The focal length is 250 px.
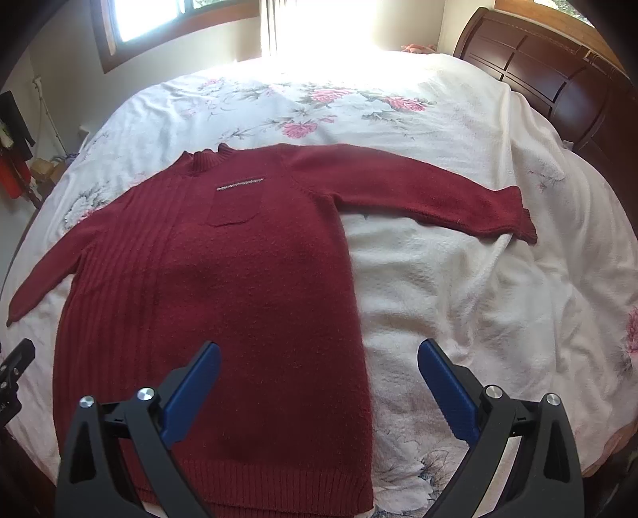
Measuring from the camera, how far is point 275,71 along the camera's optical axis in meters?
0.762

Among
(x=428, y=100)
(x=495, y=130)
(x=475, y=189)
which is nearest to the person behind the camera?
(x=475, y=189)

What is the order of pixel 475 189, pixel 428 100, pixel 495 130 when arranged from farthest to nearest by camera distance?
pixel 428 100 → pixel 495 130 → pixel 475 189

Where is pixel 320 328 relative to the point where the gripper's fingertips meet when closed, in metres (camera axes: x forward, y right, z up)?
(0.104, 0.000, -0.020)

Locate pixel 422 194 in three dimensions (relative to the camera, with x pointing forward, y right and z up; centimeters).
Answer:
(32.6, 15.1, 11.3)

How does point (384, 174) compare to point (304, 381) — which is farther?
point (384, 174)

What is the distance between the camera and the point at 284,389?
0.685 ft

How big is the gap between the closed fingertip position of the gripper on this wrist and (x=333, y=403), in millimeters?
109

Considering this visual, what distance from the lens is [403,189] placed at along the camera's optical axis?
13.02 inches

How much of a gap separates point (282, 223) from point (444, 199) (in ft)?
0.788

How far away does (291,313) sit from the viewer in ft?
0.797

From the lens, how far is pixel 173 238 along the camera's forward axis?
0.304m

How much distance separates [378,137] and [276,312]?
1.284ft

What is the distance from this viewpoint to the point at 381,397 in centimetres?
20.1

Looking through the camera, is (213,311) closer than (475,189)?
Yes

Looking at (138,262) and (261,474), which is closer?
(261,474)

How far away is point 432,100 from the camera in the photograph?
0.554m

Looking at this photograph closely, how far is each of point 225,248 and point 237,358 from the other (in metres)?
0.140

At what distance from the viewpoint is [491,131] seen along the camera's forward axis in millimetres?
421

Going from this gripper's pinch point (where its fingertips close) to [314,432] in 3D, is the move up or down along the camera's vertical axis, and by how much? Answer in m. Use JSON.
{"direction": "down", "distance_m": 0.111}

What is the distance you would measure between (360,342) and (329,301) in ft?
0.173

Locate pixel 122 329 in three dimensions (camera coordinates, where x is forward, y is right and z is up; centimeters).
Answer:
(23.1, -25.3, -7.5)

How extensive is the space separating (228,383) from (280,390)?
0.178 feet

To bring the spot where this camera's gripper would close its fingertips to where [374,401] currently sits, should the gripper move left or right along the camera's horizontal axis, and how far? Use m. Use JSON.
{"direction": "right", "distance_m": 0.050}

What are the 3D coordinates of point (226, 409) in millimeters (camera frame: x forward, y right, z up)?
(200, -92, -137)

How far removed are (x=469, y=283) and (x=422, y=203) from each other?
0.132 meters

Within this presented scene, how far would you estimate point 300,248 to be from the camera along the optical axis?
280mm
